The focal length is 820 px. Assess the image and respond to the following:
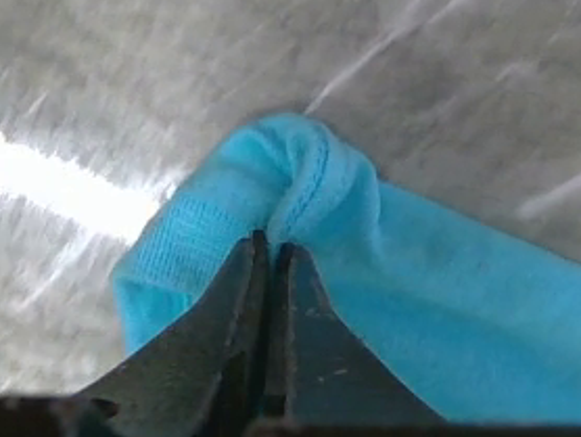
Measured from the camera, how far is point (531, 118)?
15.6cm

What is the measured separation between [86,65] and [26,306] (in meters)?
0.051

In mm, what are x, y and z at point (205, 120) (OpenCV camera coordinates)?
(-16, -19, 158)

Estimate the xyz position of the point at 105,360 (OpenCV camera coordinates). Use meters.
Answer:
(-0.038, 0.029, 0.173)

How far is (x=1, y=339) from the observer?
0.172 m

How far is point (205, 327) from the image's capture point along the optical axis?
0.103 meters

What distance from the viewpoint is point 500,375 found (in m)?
0.167

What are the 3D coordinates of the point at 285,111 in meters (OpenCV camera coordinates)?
(-0.001, -0.021, 0.157)

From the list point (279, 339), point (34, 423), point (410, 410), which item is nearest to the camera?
point (34, 423)

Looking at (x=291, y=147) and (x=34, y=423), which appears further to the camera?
(x=291, y=147)

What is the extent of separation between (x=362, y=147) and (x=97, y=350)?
69 mm

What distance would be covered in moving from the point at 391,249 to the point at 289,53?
0.042 metres

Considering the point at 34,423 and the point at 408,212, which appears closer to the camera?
the point at 34,423

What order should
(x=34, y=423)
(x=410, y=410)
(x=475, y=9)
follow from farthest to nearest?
(x=475, y=9), (x=410, y=410), (x=34, y=423)

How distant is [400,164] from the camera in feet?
0.523

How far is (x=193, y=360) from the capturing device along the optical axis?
9.2 cm

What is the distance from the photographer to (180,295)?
0.165 metres

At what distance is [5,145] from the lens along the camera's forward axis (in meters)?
0.161

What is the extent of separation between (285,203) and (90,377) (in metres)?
0.057

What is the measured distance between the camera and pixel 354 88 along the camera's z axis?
0.511 ft

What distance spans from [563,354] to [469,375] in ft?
0.066

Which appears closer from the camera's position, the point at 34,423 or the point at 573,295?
the point at 34,423
